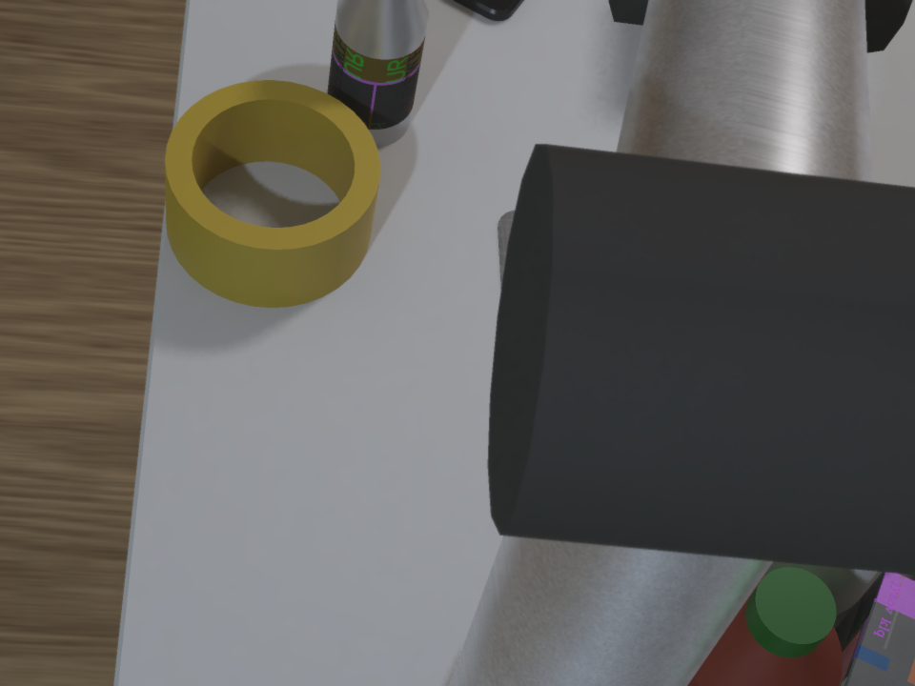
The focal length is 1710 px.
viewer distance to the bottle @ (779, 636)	609 mm.
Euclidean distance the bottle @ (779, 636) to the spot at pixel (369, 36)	355 mm.
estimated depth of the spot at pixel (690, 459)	260 mm.
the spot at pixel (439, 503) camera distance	771 mm.
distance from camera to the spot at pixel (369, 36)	807 mm.
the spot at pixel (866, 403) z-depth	258 mm.
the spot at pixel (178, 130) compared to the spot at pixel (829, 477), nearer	The spot at pixel (829, 477).
